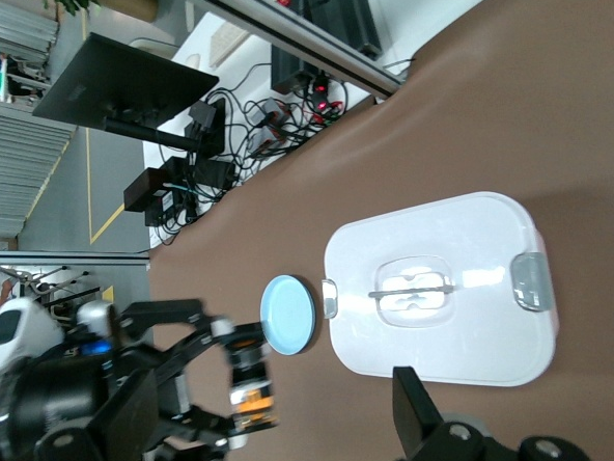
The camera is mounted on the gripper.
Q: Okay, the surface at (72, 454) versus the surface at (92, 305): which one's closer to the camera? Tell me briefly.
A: The surface at (72, 454) sits closer.
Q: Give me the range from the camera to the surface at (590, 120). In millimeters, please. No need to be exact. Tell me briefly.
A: Close to 561 mm.
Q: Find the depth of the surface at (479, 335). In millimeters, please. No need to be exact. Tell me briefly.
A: 496 mm, roughly.
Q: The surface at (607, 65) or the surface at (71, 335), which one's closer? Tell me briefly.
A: Going with the surface at (71, 335).
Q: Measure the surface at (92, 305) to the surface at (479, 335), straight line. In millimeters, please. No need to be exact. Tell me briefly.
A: Somewhere around 429 mm.
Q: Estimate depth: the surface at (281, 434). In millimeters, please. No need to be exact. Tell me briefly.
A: Depth: 940 mm.
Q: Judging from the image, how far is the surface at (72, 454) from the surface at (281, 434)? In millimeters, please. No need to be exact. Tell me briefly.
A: About 943 mm, straight-line.
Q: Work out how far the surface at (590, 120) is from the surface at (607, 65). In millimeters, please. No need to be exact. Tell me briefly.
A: It comes to 75 mm.
